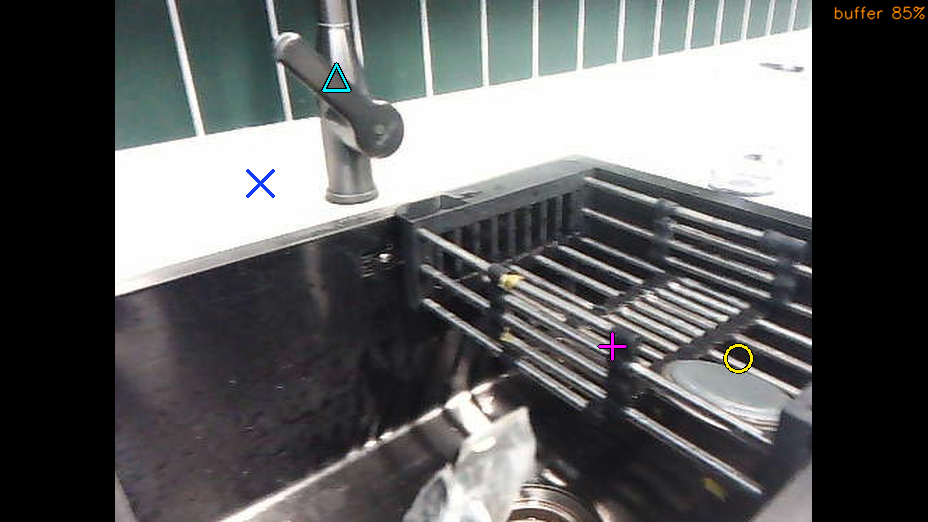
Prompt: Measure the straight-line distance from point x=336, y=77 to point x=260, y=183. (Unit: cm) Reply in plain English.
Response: roughly 17.0 centimeters

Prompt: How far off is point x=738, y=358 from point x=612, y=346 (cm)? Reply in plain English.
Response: roughly 13.5 centimeters

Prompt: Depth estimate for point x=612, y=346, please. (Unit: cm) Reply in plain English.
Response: Its depth is about 35.9 centimeters.

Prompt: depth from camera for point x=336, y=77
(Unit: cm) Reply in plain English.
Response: Depth: 44.8 centimeters.

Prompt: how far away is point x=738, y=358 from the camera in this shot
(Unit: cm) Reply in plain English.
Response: Roughly 43.7 centimeters from the viewpoint.

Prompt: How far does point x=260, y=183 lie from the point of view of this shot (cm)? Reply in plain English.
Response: It's about 57.8 centimeters away.

